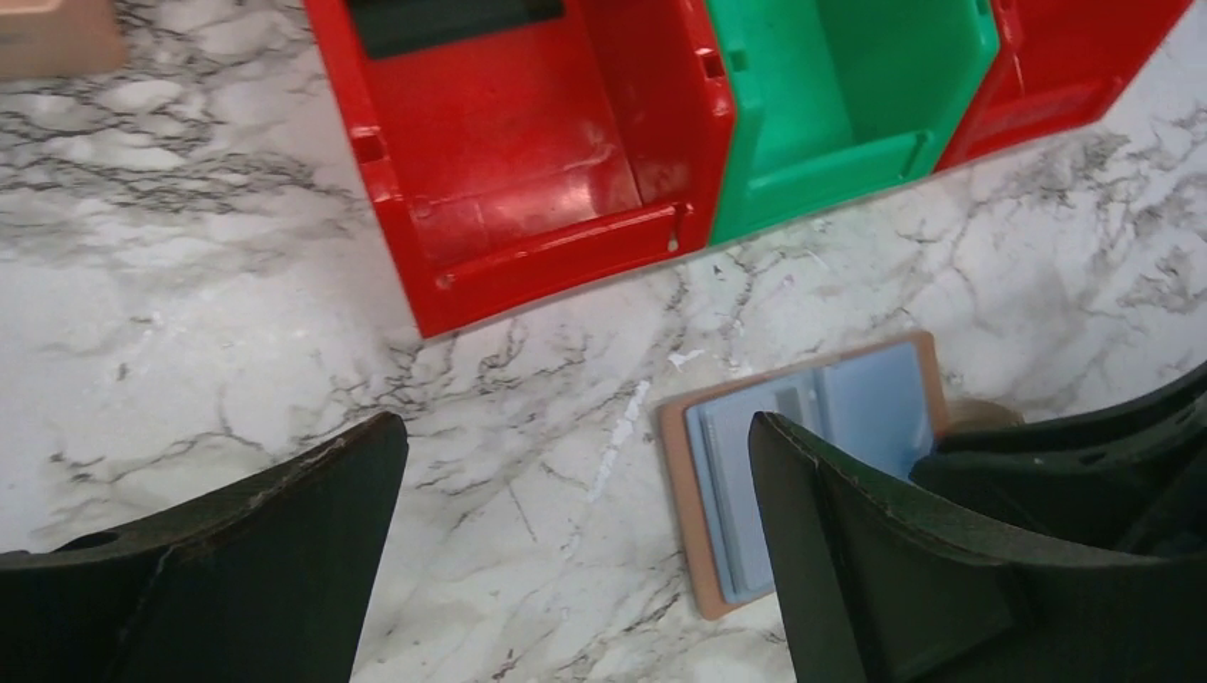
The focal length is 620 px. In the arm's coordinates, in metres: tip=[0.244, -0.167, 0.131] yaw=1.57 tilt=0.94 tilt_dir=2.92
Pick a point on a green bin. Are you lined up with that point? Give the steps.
Green bin: pixel (857, 71)
Going straight down, the gripper lands at: (509, 402)
Error right in the picture ≈ 0.161 m
Error up in the picture ≈ 0.156 m
Picture right, in the arm's axes = (cos(yaw), sin(yaw)) = (cos(1.57), sin(1.57)) = (0.001, 1.000)
Picture up, in the arm's axes = (-sin(yaw), cos(yaw)) = (-1.000, 0.001)
Move = error right × picture right + error up × picture up = 0.161 × (0.001, 1.000) + 0.156 × (-1.000, 0.001) = (-0.156, 0.161) m
New position = tip + move = (0.244, -0.167) + (-0.156, 0.161) = (0.088, -0.006) m
Length of the move = √((-0.156)² + 0.161²) = 0.224 m
Lined up (within 0.02 m)? 0.224 ≥ 0.02, so no
